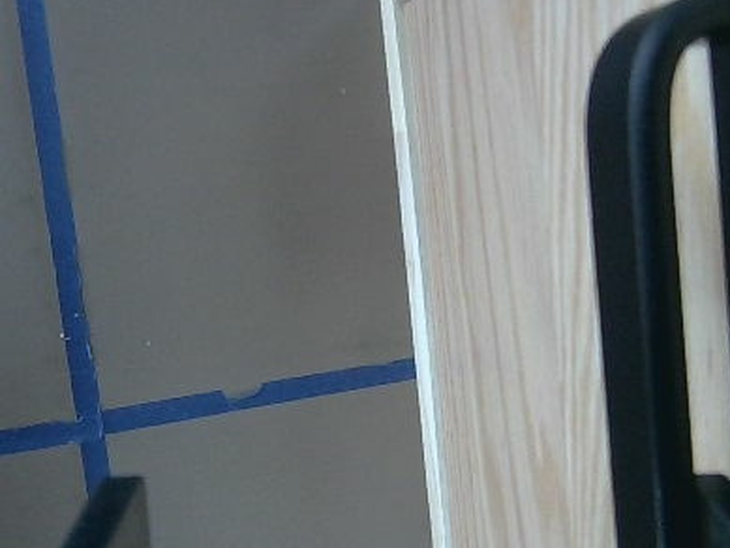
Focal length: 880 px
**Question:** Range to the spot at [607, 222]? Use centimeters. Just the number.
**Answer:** 13.9

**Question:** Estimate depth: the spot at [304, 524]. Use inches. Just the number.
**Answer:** 14.5

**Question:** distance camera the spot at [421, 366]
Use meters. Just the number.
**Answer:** 0.374

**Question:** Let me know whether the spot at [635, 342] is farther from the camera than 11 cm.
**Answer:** yep

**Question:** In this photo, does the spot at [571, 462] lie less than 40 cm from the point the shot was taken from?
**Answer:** yep

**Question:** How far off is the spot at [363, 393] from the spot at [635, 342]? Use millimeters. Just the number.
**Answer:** 246

